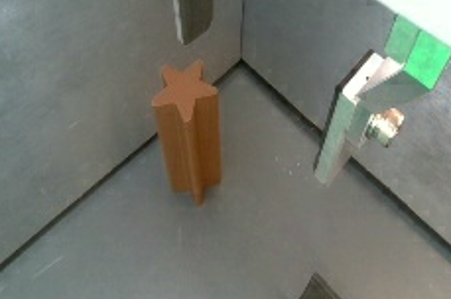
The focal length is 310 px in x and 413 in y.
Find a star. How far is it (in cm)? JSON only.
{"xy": [190, 134], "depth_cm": 24.8}
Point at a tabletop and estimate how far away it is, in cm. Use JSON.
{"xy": [107, 290], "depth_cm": 27.9}
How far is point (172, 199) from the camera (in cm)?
32.2
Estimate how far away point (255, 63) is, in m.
0.399
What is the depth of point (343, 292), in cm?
27.8
